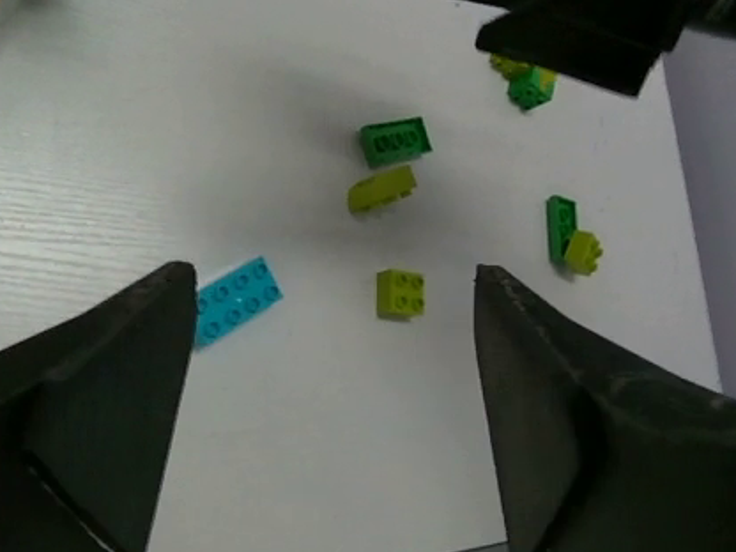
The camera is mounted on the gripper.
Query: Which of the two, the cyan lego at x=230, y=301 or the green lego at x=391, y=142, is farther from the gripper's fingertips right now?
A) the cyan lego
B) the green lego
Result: B
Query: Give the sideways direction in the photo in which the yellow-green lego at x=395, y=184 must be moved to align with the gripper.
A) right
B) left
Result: B
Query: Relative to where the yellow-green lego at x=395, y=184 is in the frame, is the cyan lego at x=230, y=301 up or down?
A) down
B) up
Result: A
